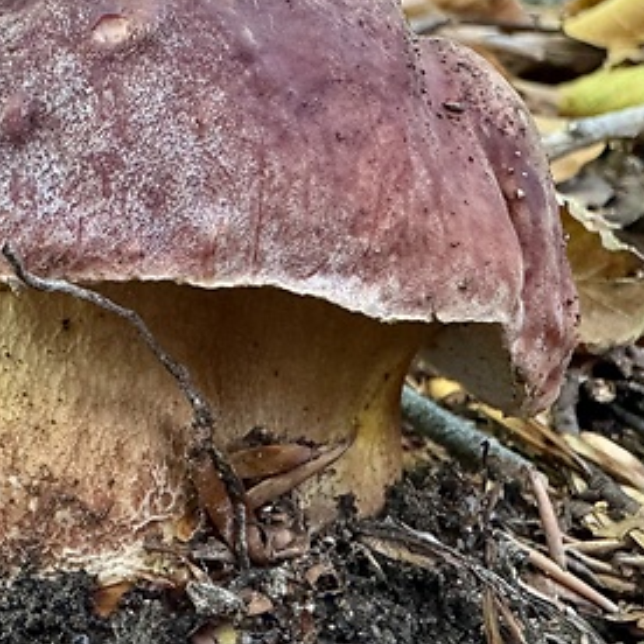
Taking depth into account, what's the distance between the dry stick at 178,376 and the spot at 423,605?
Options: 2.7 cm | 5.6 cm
5.6 cm
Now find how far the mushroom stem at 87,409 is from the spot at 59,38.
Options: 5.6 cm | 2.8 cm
5.6 cm
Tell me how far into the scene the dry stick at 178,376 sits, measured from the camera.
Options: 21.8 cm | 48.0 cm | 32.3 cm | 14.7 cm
21.8 cm
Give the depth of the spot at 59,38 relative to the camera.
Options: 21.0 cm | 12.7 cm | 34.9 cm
21.0 cm
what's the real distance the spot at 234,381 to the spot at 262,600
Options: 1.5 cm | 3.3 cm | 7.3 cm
3.3 cm
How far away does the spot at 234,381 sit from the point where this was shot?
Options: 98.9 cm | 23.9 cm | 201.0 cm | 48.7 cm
23.9 cm
